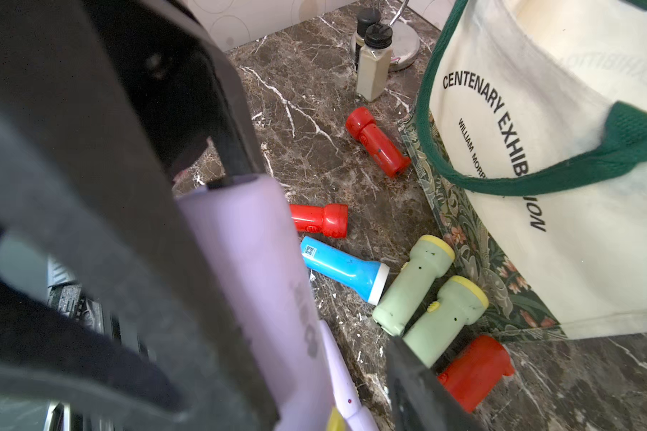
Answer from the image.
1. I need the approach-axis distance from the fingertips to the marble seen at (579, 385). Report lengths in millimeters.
Approximately 97 millimeters
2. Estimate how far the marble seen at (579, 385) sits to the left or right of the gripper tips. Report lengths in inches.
Right by 11.6 inches
